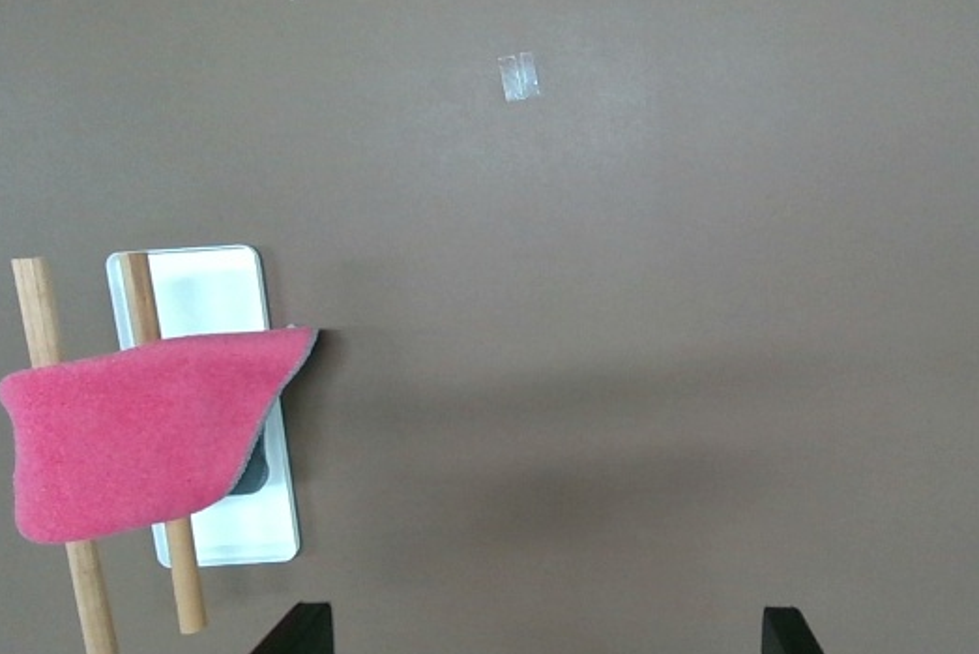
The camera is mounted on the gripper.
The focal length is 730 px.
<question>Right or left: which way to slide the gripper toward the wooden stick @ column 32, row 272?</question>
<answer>left</answer>
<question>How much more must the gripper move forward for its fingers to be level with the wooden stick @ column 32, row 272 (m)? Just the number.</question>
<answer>0.232</answer>
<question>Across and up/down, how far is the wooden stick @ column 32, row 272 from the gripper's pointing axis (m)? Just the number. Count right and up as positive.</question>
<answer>(-0.295, 0.081)</answer>
